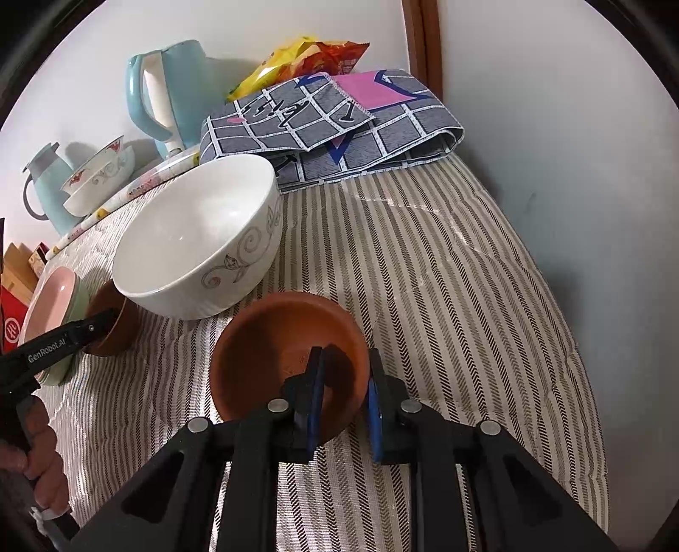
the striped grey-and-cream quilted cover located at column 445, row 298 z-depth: 145 mm
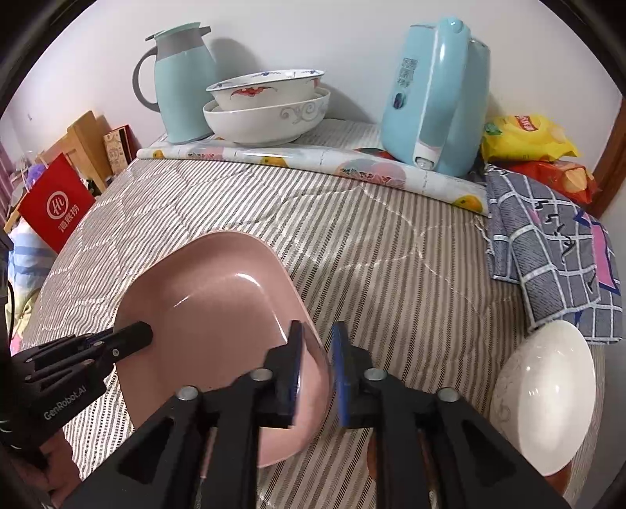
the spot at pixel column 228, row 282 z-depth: 168 mm
